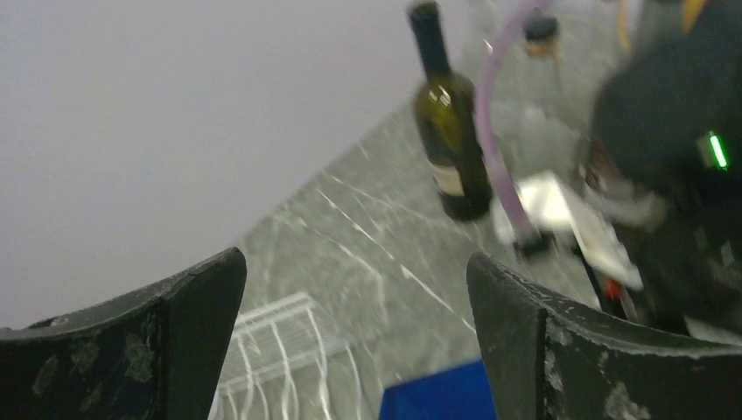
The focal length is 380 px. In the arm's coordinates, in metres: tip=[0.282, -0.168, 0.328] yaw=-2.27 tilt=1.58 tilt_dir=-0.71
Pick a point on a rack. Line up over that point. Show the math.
Rack: pixel (271, 351)
Spot straight below the gripper: below the image
Gap right in the image: about -0.243 m
Gap up in the image: about 0.096 m
Image right, in the arm's axes = (cos(yaw), sin(yaw)) = (cos(-2.27), sin(-2.27)) = (-0.644, -0.765)
Image up, in the arm's axes = (-sin(yaw), cos(yaw)) = (0.765, -0.644)
Move = gap right * image right + gap up * image up = -0.243 * (-0.644, -0.765) + 0.096 * (0.765, -0.644) = (0.230, 0.124) m
Target = tip + move = (0.282, -0.168) + (0.230, 0.124) = (0.512, -0.044) m
Length of the move = sqrt(0.230^2 + 0.124^2) = 0.261 m
Lined up before the move (within 0.02 m)? 0.261 >= 0.02, so no
